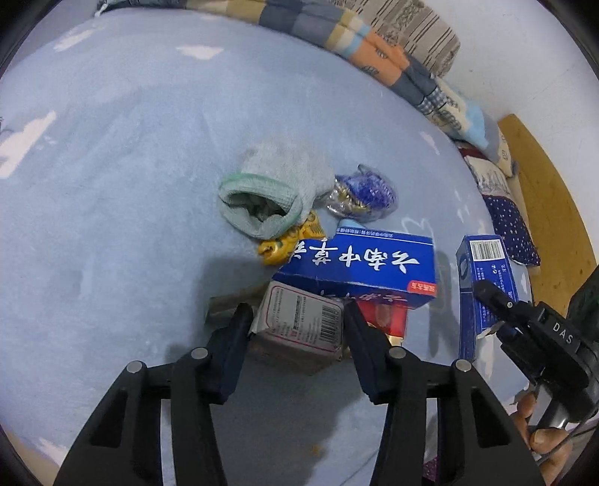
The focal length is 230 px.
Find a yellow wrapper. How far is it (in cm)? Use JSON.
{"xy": [284, 243], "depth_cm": 14.7}
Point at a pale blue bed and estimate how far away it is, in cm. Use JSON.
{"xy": [130, 157], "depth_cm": 13.1}
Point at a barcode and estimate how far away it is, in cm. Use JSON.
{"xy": [329, 324], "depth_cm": 10.7}
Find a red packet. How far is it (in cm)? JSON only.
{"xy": [385, 317], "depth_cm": 14.9}
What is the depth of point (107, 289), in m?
0.098
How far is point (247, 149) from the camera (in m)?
0.183
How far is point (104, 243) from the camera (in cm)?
10.5
